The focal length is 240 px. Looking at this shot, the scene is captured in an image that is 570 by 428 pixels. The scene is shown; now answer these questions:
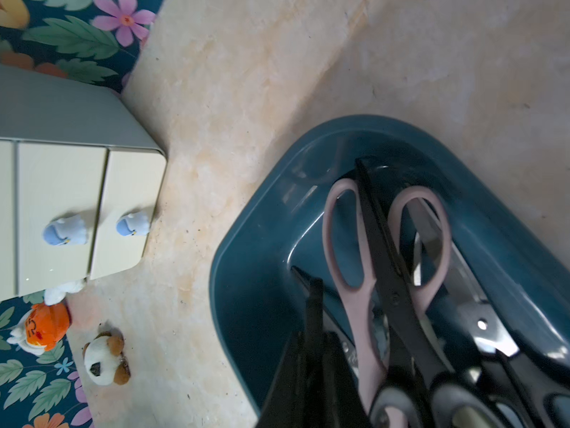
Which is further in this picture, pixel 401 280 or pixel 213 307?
pixel 213 307

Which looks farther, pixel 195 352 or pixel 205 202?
pixel 195 352

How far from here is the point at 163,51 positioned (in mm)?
270

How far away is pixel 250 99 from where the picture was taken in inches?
8.13

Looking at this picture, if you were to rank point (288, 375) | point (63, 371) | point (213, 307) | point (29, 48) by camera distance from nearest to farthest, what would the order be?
point (288, 375) < point (213, 307) < point (29, 48) < point (63, 371)

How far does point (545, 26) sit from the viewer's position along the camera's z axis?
0.095 m

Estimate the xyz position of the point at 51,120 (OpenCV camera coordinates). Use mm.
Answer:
(-203, -77, 234)

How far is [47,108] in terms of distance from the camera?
0.242 m

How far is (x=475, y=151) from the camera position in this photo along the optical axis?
11.7 cm

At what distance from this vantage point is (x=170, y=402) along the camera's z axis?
37.5 centimetres

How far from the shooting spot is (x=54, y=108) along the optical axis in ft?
0.811

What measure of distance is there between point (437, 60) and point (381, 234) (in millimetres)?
95

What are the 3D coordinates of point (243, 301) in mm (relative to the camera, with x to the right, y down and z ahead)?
(-28, 57, 174)

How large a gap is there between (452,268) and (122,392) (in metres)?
0.598

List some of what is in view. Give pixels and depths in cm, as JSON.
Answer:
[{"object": "box", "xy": [249, 281], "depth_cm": 17.7}]

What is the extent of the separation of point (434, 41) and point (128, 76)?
0.369m

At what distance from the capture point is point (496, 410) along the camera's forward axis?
0.315 ft

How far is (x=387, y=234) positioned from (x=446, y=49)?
0.099 meters
